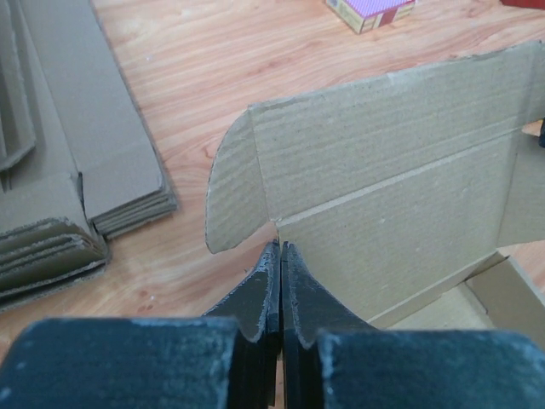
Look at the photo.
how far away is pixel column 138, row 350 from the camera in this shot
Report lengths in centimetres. Pixel column 138, row 350 sits about 3.3 centimetres away.
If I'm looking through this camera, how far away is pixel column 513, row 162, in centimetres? Its depth is about 21.8 centimetres.
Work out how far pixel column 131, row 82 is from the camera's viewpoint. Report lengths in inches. Estimated at 14.2 inches.
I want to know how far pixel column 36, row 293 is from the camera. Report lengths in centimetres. The depth is 20.8 centimetres.
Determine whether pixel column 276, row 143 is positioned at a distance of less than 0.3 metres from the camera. yes
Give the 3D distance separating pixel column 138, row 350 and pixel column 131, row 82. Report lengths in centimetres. 37.4 centimetres or so.
